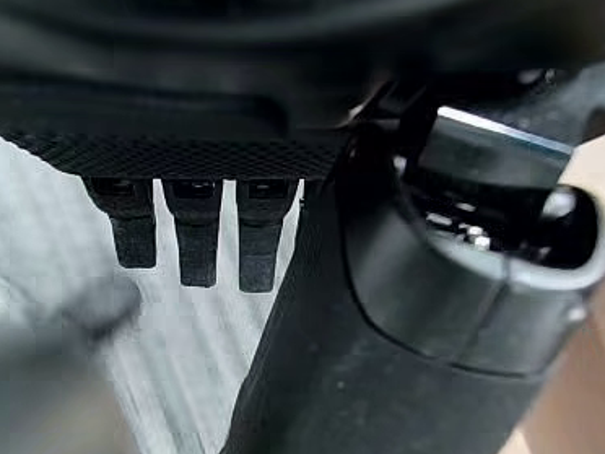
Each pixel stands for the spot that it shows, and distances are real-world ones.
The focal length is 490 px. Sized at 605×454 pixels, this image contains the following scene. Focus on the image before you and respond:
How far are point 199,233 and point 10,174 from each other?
506mm

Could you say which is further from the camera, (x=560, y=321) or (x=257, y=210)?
(x=257, y=210)

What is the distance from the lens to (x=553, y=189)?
2.58 inches

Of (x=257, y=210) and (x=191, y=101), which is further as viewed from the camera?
(x=257, y=210)

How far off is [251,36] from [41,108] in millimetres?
27

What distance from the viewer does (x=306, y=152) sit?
0.075 metres

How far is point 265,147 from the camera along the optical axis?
7.4 centimetres

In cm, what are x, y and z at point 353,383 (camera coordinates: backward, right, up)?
(-6.7, 0.7, -2.1)

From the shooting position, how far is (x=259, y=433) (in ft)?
0.258

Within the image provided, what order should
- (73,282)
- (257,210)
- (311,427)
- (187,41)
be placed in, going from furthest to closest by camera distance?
(73,282), (257,210), (311,427), (187,41)

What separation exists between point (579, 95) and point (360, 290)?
3.2 cm

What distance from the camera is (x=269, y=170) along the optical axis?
0.085m

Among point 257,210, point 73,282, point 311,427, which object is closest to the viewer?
point 311,427

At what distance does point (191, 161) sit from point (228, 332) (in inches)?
22.81

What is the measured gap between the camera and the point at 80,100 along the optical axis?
56 millimetres

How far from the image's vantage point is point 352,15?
48 millimetres

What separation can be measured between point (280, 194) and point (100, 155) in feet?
0.188

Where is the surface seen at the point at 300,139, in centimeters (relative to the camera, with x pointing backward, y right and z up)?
(-6.9, -0.1, 1.2)

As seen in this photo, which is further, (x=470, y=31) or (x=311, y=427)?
(x=311, y=427)

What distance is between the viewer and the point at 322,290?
0.066 metres

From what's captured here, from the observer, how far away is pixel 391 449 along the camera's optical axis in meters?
0.071

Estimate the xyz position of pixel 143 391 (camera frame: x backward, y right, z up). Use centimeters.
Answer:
(-56.8, -19.1, -19.8)

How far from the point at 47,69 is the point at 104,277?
0.576 meters
